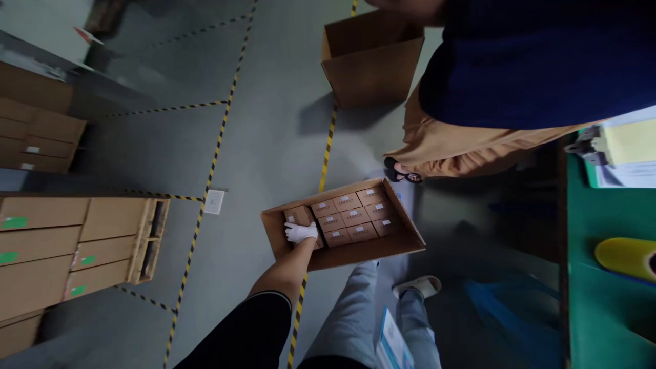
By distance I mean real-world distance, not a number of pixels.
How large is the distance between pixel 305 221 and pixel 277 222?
4.54 inches

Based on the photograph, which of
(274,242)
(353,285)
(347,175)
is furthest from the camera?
(347,175)

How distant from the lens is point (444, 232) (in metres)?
1.021

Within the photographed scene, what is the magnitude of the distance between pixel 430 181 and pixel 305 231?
3.062 feet

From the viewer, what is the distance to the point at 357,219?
761 millimetres

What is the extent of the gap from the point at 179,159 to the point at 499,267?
9.919 feet

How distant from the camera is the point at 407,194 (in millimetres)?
1080

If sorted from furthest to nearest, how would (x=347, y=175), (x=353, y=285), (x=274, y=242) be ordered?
(x=347, y=175), (x=353, y=285), (x=274, y=242)

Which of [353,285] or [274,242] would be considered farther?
[353,285]

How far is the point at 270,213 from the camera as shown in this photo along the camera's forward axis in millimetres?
649

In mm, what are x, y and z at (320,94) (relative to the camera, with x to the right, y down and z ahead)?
(-81, -1001, 1294)

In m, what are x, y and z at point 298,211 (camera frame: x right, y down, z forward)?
(-0.146, 0.138, 0.720)

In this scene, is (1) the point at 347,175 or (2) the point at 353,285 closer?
(2) the point at 353,285

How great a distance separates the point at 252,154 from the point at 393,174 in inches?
48.13

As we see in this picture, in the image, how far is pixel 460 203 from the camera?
1.031 m

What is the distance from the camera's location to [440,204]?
1.058 metres

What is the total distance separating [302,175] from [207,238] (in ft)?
4.205

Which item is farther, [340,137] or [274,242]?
[340,137]

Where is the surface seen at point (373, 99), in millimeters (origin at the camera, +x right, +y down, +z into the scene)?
(283, -786, 1076)

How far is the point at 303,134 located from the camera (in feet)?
4.278

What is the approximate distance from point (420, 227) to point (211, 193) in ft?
6.145

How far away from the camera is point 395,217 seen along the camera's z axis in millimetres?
724

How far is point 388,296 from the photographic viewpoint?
3.504 ft
